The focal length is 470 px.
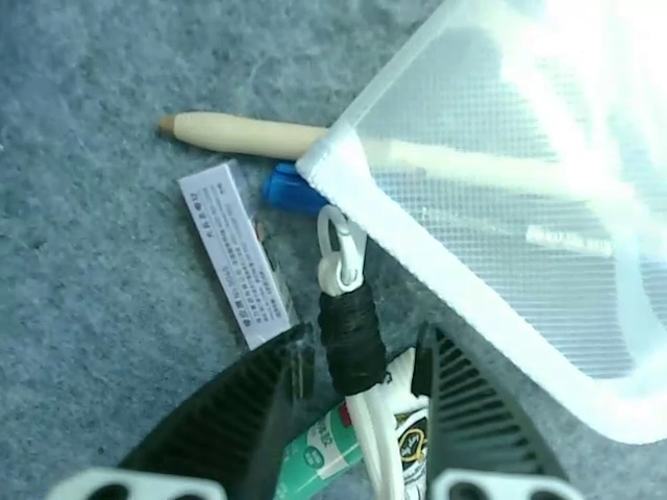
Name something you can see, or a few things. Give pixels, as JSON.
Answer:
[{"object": "mesh pouch", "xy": [500, 207]}]

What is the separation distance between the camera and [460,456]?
3.19 inches

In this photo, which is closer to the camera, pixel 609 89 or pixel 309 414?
pixel 609 89

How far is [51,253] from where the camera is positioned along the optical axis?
0.503ft

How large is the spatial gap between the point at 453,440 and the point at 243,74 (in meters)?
0.11

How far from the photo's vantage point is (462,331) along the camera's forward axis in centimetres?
16.5

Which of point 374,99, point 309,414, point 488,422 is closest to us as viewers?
point 488,422

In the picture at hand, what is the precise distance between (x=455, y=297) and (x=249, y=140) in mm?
73

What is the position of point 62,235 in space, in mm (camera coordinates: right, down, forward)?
(-91, -5, 152)

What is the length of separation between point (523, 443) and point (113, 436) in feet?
0.50

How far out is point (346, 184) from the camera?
11.8 centimetres

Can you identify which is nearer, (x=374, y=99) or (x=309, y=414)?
(x=374, y=99)

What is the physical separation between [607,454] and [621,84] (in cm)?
13.5

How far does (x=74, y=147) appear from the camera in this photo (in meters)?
0.14

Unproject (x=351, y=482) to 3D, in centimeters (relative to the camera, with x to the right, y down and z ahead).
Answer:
(0.2, 9.0, 18.2)

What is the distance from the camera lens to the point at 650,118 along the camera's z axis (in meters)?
0.14

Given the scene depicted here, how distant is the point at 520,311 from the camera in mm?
161

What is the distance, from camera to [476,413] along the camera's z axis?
9.2cm
